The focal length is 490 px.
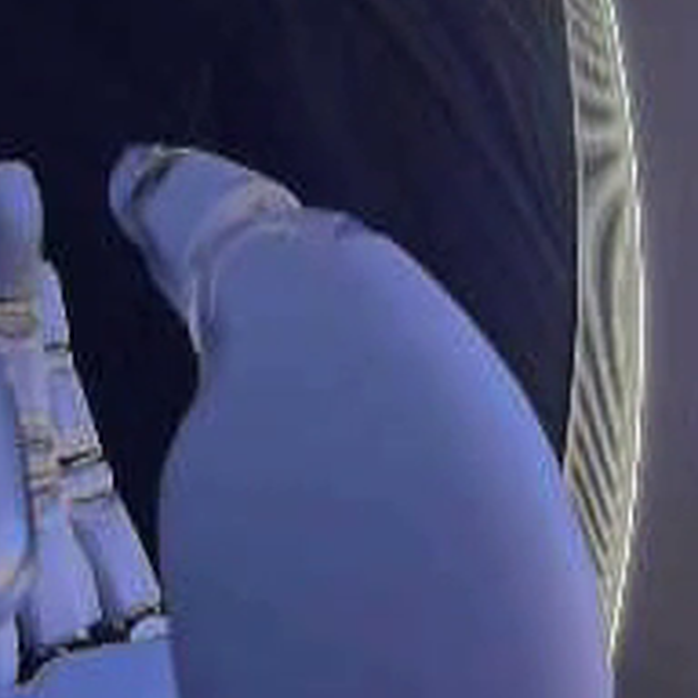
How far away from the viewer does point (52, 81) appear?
0.725 feet

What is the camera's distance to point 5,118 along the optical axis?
20.2 cm

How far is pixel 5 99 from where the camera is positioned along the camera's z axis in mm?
202

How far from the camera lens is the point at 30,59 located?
0.212 metres
